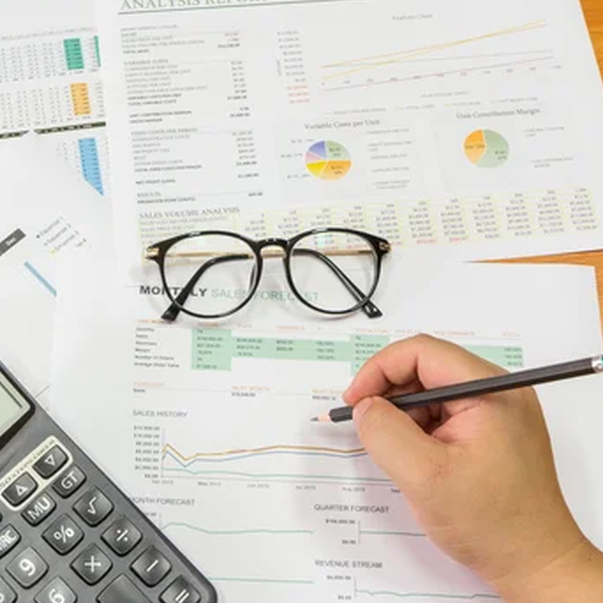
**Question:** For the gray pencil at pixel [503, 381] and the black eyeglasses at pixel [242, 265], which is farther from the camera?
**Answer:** the black eyeglasses

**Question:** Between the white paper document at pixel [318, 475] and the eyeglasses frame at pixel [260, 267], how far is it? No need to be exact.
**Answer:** 12 cm

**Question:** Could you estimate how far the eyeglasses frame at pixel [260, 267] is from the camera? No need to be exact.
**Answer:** 79 cm

